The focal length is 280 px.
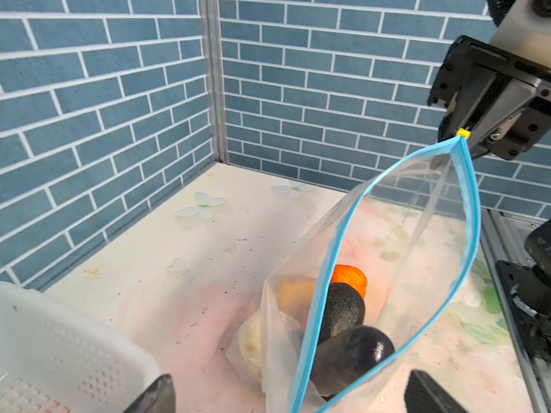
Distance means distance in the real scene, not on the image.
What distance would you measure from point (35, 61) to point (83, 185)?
0.589 ft

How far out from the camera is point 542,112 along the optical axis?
21.4 cm

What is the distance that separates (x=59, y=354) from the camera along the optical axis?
29.6 cm

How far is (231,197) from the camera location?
69.7cm

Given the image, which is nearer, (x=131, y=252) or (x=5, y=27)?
(x=5, y=27)

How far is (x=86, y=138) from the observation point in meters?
0.50

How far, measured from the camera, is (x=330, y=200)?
0.71m

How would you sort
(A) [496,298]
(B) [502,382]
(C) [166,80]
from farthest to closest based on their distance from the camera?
(C) [166,80], (A) [496,298], (B) [502,382]

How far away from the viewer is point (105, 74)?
0.51m

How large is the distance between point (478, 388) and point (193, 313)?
0.41 meters

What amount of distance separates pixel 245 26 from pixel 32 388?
762 mm

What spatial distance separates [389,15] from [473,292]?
55.2cm

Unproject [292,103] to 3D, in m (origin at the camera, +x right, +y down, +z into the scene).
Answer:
(0.046, -0.258, 0.769)

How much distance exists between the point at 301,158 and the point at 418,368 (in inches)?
23.21

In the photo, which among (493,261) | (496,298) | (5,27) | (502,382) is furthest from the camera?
(493,261)

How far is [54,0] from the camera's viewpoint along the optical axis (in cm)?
42.4

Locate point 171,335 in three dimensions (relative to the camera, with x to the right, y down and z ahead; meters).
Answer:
(-0.147, 0.172, 0.395)

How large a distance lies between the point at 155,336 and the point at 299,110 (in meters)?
0.61

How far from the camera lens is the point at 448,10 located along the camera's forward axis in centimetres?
56.3

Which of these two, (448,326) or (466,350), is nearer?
(466,350)

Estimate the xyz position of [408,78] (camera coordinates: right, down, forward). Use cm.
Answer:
(30.8, -27.3, 64.1)

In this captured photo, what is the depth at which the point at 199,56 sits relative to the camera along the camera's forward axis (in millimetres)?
744

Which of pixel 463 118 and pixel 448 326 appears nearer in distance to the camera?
pixel 463 118
